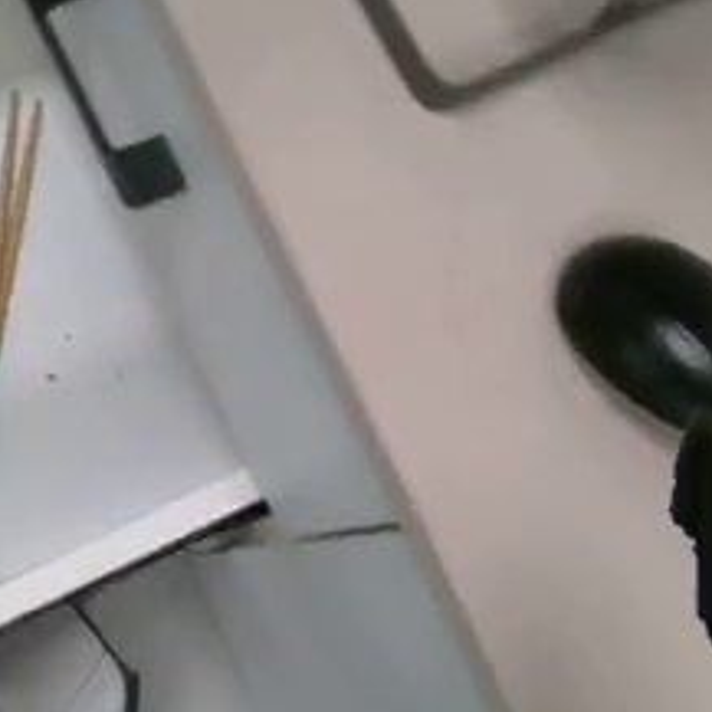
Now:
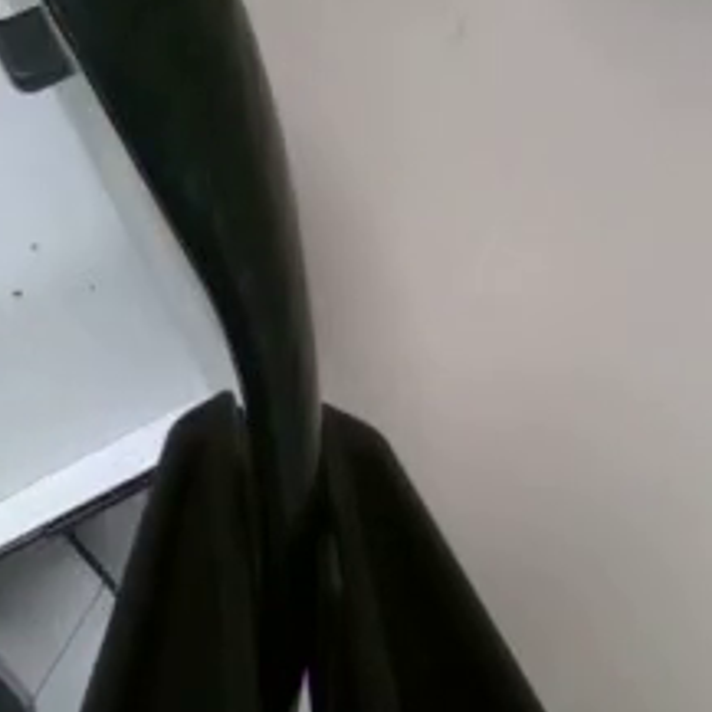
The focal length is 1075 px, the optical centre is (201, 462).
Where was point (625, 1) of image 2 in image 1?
[651, 176]
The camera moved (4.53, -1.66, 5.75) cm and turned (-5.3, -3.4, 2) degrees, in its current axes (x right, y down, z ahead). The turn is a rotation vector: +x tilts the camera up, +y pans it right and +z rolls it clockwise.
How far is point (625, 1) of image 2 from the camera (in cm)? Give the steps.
Same point in image 1: (651, 176)
Lens distortion: small
With the camera's turn undone = (651, 176) rotated by (5.3, 3.4, -2) degrees = (731, 39)
Disparity in x = 731 - 625 = 106 px
Pixels from centre = 731 - 201 = 530 px
Depth = (focal length * move right - pixels from centre * move ahead) / disparity = (1075 * 4.53 - 530 * 5.75) / 106 = (4869.75 - 3047.5) / 106 = 1822.25 / 106 = 17.2 cm
